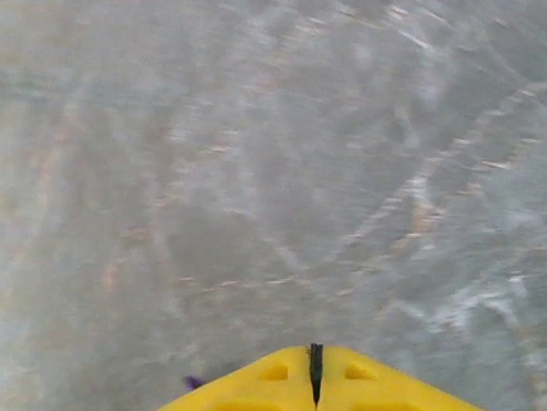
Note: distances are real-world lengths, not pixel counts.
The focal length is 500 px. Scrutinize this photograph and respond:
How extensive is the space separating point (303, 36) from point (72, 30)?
0.644 feet

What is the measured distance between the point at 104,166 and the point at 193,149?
0.282 ft

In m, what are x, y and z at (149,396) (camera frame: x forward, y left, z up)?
(0.242, 0.057, -0.088)

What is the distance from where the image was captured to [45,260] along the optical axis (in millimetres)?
350

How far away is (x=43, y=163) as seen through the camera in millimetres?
345

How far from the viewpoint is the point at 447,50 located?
114 mm

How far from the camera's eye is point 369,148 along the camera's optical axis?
133 mm

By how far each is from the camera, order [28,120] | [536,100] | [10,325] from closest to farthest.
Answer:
[536,100]
[28,120]
[10,325]

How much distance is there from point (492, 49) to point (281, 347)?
0.111 m

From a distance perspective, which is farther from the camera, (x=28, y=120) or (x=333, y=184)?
(x=28, y=120)

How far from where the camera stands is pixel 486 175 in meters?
0.108

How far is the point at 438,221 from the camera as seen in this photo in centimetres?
11.8

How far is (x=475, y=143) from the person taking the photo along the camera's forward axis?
0.110m

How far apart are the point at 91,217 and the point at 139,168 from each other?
0.064m

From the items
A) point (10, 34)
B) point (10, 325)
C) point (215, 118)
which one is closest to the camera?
point (215, 118)

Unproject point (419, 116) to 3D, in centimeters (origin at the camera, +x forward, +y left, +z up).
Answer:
(12.1, -3.6, 2.2)

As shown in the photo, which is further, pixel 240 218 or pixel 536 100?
pixel 240 218

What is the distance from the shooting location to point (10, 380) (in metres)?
0.429

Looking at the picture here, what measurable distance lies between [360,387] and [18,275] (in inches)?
15.20

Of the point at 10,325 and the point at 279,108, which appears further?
the point at 10,325

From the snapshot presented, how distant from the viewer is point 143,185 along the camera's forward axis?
0.235 metres

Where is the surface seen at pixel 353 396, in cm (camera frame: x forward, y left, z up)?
(7.3, -1.2, -2.8)

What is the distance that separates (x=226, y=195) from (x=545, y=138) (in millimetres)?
114
